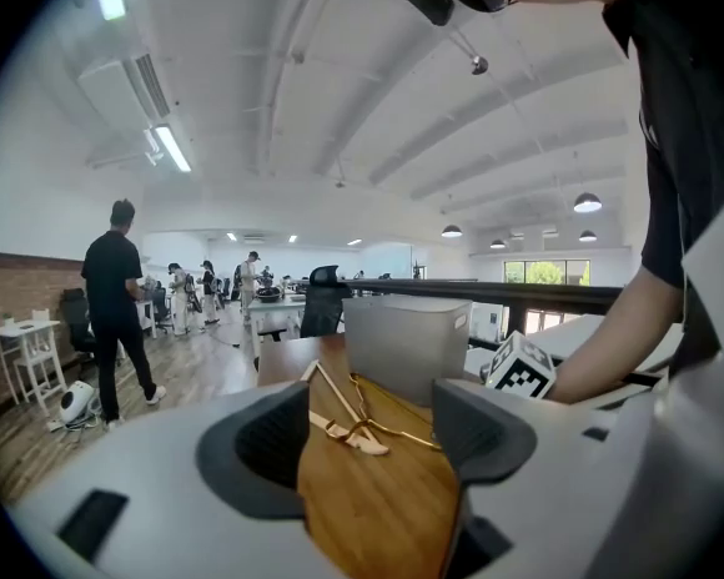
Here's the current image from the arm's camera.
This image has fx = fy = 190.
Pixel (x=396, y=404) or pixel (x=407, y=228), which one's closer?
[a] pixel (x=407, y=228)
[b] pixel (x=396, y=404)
b
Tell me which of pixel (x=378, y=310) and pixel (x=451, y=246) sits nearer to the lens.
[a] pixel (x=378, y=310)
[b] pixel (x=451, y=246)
a
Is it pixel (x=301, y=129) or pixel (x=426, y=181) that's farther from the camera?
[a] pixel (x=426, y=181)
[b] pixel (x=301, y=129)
a
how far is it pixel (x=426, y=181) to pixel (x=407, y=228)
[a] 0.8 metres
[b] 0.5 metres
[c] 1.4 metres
c
